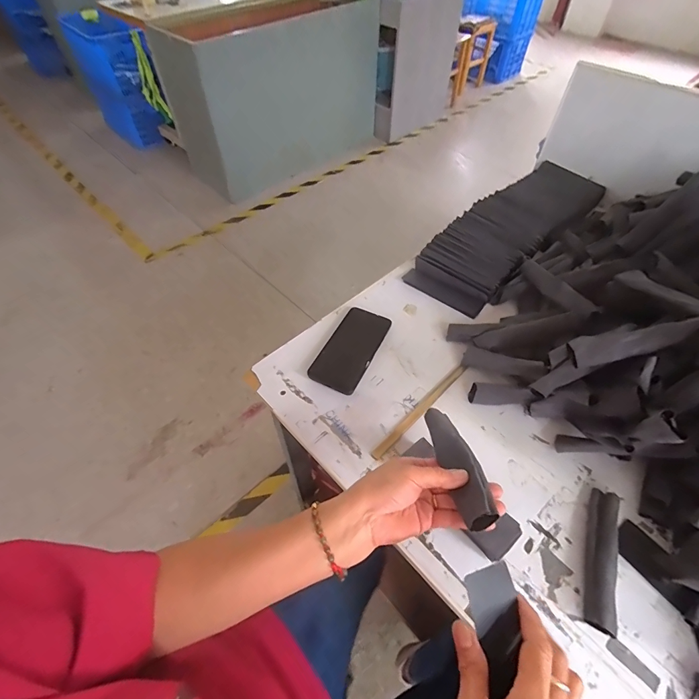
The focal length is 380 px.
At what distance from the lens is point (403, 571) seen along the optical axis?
38.26 inches

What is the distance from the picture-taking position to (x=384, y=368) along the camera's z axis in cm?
59.6

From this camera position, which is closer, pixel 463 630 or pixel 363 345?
pixel 463 630

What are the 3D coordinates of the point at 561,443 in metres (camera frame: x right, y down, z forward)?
(0.292, 0.130, 0.520)

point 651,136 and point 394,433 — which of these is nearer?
point 394,433

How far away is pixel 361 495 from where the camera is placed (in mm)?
358

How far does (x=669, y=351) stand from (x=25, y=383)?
2153 mm

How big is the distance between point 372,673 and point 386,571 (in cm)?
24.5

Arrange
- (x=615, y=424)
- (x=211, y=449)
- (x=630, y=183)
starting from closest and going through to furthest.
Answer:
1. (x=615, y=424)
2. (x=630, y=183)
3. (x=211, y=449)

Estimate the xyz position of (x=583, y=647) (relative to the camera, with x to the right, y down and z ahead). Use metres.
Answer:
(0.244, 0.310, 0.393)

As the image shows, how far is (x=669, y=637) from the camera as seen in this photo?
397 millimetres

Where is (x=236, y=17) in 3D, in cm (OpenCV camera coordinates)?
(-60.6, -177.7, 202.2)

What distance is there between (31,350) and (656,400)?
2.10 metres

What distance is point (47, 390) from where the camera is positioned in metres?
1.65

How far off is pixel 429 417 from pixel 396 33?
2.65m

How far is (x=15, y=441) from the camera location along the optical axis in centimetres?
164.3

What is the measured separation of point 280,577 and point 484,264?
58.0 centimetres

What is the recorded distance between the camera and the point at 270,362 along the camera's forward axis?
1.988 ft

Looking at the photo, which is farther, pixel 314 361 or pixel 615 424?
pixel 314 361

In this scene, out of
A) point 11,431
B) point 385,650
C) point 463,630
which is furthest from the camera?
point 11,431

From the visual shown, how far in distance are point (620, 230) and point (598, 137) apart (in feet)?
0.90

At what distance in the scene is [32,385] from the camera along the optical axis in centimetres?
163.4

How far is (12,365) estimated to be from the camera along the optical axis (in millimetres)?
1608
